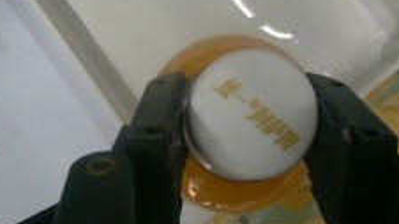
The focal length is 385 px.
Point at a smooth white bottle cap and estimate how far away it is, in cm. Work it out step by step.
Position in the image: (251, 112)
Edges: (251, 48), (251, 180)
Apparent span = 180 - 48 = 132 px
Physical span ≈ 3.2 cm
Depth = focal length · physical span / apparent span = 385 · 3.2 / 132 = 9.3 cm
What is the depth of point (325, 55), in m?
0.28
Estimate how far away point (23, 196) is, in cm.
25.9
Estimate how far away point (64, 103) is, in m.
0.27
